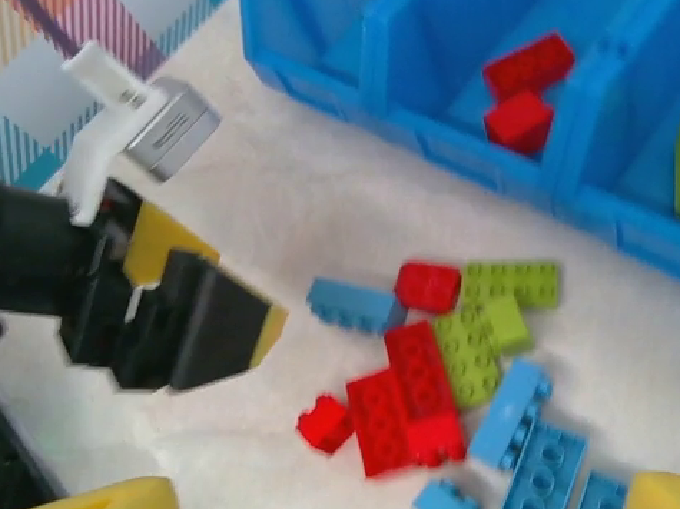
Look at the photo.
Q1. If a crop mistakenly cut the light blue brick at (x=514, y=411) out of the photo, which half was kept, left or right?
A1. left

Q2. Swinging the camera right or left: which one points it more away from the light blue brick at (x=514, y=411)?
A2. left

